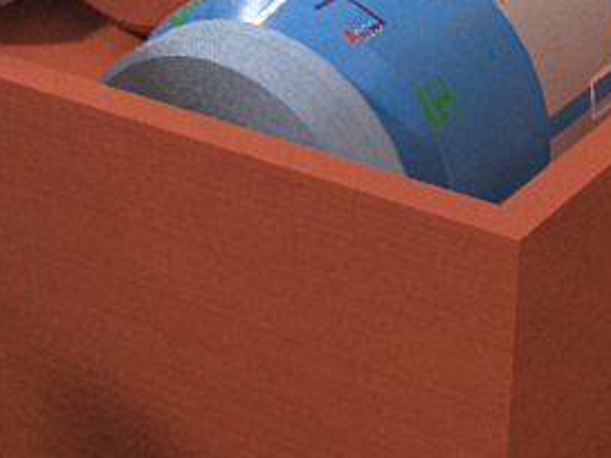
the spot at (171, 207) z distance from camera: 29.4 cm
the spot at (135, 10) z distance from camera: 48.5 cm
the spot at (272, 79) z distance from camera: 31.9 cm
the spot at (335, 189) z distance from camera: 27.4 cm
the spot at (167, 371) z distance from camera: 30.9 cm
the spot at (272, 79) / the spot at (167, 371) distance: 5.0 cm
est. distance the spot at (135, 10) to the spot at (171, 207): 19.9 cm
